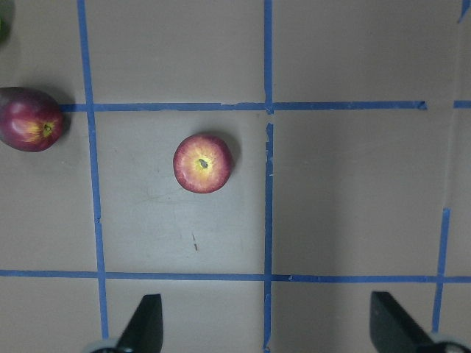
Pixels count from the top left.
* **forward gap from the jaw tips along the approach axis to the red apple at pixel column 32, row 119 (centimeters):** 27.4
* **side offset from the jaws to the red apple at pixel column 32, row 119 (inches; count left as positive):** 10.6
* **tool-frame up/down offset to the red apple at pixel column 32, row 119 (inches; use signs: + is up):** 4.0
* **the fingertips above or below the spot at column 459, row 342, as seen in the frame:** above
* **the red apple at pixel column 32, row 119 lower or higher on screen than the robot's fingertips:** higher
